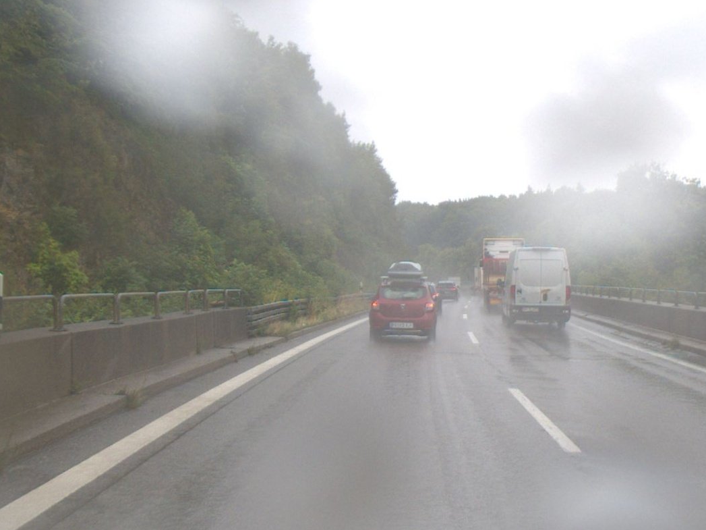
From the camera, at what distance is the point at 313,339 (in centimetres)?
2764

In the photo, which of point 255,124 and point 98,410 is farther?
point 255,124

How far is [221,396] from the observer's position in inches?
564

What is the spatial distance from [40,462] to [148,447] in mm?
967

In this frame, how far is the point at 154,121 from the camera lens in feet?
144

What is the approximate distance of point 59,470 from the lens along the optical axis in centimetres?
881

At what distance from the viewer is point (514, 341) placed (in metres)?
33.9

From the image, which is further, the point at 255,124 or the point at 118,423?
the point at 255,124

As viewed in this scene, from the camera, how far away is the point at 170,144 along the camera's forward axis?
45430 mm

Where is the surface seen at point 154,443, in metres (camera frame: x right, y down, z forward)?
(-1.81, 1.56, 10.12)

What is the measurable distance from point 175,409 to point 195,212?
31.3m

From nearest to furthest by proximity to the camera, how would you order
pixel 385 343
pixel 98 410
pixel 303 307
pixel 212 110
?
pixel 98 410 < pixel 385 343 < pixel 303 307 < pixel 212 110

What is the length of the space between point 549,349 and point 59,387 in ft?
77.5

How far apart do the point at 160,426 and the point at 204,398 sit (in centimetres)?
238

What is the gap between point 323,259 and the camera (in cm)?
6334

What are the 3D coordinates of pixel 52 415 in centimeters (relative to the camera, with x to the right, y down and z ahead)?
(-288, 138, 1067)

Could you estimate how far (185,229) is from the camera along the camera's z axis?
129 ft

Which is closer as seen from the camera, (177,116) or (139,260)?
(139,260)

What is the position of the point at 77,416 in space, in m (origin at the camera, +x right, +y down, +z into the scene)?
(-2.74, 1.44, 11.00)

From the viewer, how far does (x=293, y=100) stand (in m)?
80.4

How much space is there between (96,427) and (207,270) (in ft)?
87.0

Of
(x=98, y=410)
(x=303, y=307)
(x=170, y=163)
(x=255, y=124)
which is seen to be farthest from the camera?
(x=255, y=124)

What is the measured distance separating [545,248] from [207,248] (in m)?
12.9
